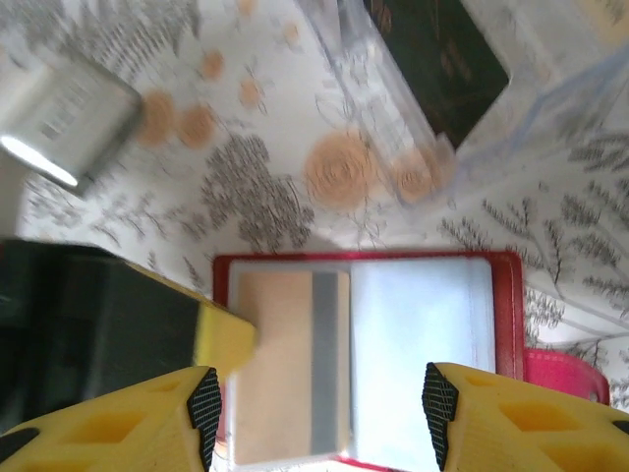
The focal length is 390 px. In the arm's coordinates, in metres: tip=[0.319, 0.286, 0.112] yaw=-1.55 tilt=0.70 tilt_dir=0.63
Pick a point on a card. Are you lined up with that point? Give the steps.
Card: pixel (296, 364)
Going straight down, the gripper lands at: (405, 334)
Error right in the picture ≈ -0.050 m
Error up in the picture ≈ -0.014 m
Picture right, in the arm's axes = (cos(yaw), sin(yaw)) = (cos(-1.55), sin(-1.55)) = (0.021, -1.000)
Picture up, in the arm's axes = (-sin(yaw), cos(yaw)) = (1.000, 0.021)
Move = error right · picture right + error up · picture up = -0.050 · (0.021, -1.000) + (-0.014) · (1.000, 0.021) = (-0.015, 0.050) m
New position = tip + move = (0.319, 0.286) + (-0.015, 0.050) = (0.304, 0.336) m
Length of the move = √((-0.015)² + 0.050²) = 0.052 m
Lined up (within 0.02 m)? 0.052 ≥ 0.02, so no
